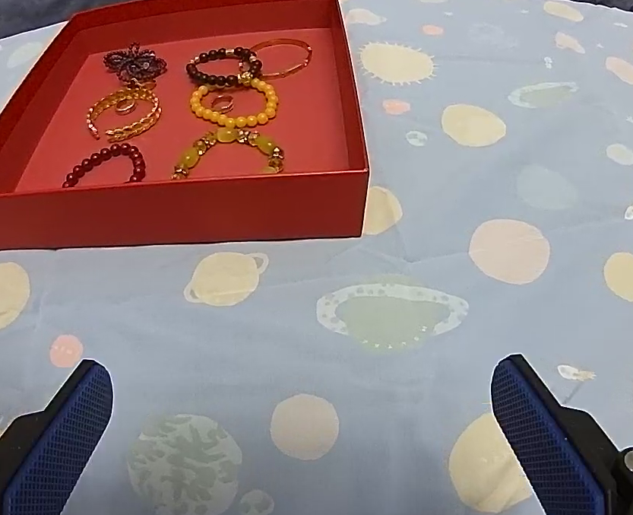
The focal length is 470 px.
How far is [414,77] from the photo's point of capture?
0.341 meters

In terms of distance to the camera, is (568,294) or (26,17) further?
(26,17)

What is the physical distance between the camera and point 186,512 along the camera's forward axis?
174 millimetres

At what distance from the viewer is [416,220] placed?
25.9cm

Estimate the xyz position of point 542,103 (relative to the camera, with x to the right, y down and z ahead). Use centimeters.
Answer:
(17.7, -11.8, 32.2)

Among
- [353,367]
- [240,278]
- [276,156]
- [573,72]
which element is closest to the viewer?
[353,367]

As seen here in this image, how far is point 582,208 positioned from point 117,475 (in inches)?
11.68

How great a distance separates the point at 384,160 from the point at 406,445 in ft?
0.563

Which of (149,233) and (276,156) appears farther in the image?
(276,156)

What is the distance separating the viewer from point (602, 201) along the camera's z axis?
10.44 inches

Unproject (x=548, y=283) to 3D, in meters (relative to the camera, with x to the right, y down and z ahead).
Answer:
(0.125, 0.015, 0.233)

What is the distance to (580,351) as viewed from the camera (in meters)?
0.209

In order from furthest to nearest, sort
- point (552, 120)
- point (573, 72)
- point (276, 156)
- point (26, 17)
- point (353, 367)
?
point (26, 17)
point (573, 72)
point (552, 120)
point (276, 156)
point (353, 367)

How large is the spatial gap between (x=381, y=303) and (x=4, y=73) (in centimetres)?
45.1

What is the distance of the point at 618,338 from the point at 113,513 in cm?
26.1

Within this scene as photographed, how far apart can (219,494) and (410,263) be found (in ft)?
0.483

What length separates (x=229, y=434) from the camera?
0.195m

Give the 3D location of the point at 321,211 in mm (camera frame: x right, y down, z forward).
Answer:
(2, -23, 234)

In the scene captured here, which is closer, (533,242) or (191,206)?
(191,206)

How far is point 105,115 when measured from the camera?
32.8 cm

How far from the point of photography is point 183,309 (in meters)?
0.231

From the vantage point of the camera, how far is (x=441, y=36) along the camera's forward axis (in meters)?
0.381
